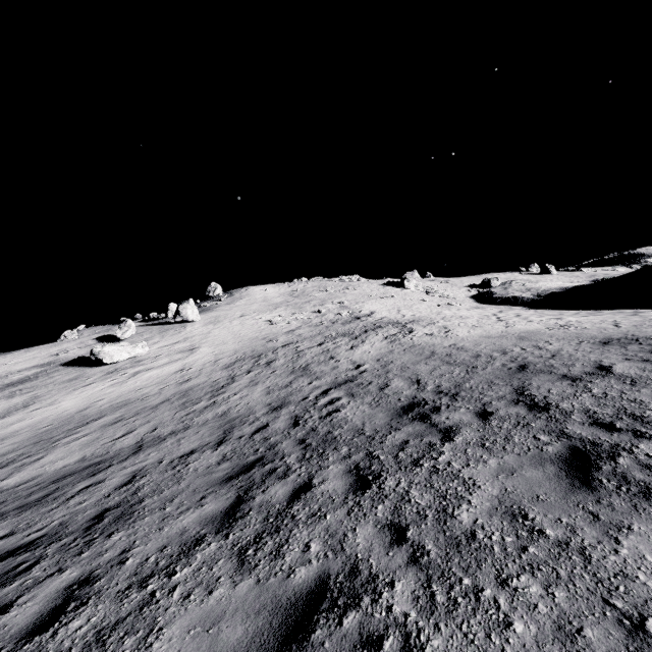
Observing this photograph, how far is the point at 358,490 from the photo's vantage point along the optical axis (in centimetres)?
504

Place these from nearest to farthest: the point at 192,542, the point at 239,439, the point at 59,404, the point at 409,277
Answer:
1. the point at 192,542
2. the point at 239,439
3. the point at 59,404
4. the point at 409,277

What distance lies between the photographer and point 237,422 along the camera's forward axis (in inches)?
410

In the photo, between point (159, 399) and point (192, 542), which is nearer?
point (192, 542)

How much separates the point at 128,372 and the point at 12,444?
8529 millimetres

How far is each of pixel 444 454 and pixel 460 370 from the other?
234 inches

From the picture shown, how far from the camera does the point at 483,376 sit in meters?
9.80

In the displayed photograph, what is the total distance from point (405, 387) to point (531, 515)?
652 centimetres

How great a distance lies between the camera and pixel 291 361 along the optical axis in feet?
56.6

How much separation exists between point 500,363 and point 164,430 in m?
11.7

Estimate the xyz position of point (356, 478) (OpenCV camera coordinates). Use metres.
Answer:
(0.50, 2.54, 5.43)

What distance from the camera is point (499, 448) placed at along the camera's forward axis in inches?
213

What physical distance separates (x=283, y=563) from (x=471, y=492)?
2.58 metres

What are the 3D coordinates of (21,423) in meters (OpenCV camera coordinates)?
(-14.33, 4.58, 15.36)

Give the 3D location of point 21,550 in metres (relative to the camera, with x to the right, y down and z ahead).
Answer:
(-5.19, 3.83, 5.56)

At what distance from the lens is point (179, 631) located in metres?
3.22

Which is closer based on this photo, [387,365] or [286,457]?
[286,457]

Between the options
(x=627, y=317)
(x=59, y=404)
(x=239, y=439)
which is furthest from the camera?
(x=627, y=317)

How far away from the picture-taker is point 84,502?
23.0 feet

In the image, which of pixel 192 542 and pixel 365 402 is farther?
pixel 365 402

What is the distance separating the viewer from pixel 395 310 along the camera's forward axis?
117ft

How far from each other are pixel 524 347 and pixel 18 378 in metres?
31.0

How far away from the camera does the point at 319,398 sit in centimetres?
1091
